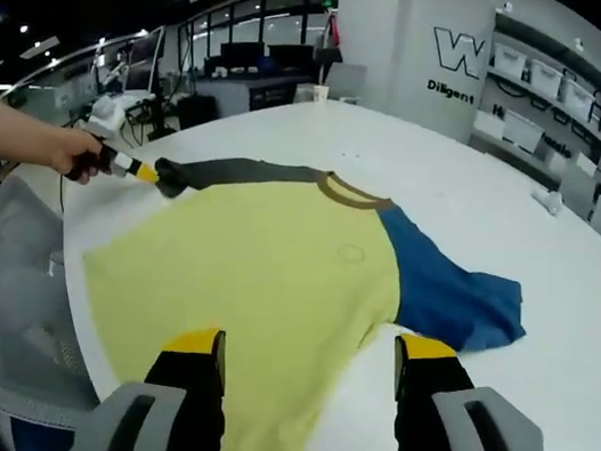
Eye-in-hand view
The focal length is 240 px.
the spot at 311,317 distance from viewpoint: 0.225 m.
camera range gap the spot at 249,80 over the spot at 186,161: 1.472 m.
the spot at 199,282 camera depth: 0.249 m.
